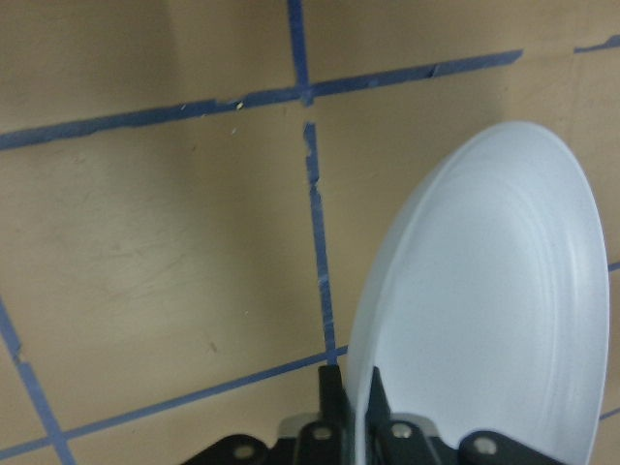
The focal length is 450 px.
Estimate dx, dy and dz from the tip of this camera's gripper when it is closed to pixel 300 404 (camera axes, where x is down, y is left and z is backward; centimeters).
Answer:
(10.9, 2.4, -27.9)

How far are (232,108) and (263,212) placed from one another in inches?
3.24

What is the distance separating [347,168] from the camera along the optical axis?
357mm

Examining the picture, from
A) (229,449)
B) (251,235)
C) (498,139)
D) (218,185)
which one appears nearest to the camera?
(229,449)

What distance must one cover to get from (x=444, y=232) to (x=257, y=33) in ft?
0.65

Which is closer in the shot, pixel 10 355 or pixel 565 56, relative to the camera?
pixel 10 355

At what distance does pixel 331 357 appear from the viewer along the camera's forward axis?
1.408 feet

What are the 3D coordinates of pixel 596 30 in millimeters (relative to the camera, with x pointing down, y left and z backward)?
(-170, -237, -373)

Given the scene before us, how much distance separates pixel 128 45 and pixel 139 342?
0.22 m

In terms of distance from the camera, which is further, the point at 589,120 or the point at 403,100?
the point at 589,120

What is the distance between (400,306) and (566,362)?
0.13m

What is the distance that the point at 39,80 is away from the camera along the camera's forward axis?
0.895ft

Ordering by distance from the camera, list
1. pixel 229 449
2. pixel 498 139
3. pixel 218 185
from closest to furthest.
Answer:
1. pixel 229 449
2. pixel 498 139
3. pixel 218 185

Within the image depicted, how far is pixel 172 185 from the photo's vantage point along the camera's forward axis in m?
0.32

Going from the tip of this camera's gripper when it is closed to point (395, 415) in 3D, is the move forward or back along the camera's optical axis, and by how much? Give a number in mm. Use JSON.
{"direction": "back", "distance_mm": 35}

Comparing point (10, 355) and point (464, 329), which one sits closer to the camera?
point (464, 329)

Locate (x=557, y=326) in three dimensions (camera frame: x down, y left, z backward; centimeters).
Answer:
(5.0, -13.2, -24.3)

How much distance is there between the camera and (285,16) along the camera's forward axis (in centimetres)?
30.0

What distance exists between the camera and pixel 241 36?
11.68 inches

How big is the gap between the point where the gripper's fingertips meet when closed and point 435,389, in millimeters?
66

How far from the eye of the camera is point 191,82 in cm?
29.9

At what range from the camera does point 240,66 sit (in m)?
0.30

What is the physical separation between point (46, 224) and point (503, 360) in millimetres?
298

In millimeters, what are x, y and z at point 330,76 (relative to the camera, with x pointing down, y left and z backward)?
(-114, -13, -324)

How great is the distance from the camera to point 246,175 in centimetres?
33.5

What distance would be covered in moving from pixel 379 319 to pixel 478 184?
0.269ft

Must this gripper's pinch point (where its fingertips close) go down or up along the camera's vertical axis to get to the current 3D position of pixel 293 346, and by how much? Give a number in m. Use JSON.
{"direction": "down", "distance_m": 0.045}
